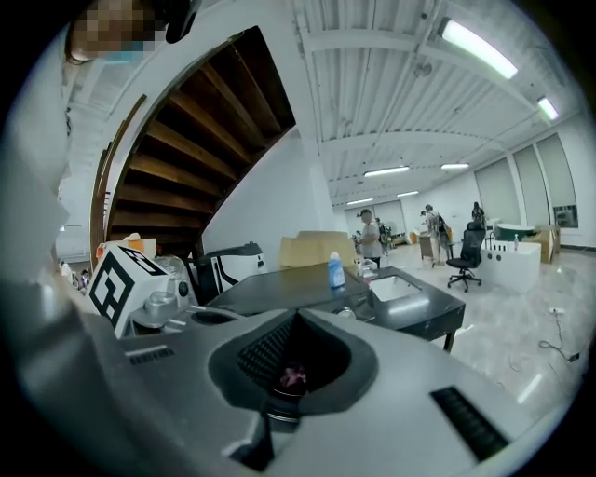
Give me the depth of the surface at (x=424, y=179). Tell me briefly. About 364 cm from the camera.
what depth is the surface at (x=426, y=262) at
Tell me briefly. Approximately 292 cm.
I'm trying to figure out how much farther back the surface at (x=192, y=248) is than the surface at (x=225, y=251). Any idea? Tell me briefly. Around 59 cm, I think.
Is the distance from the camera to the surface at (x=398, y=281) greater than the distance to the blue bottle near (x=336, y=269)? yep
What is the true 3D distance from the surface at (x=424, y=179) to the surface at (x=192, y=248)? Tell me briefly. I'd say 644 cm.
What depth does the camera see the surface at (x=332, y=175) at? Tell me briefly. Approximately 334 cm.
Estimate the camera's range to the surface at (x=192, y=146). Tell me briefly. I'd say 86 cm.
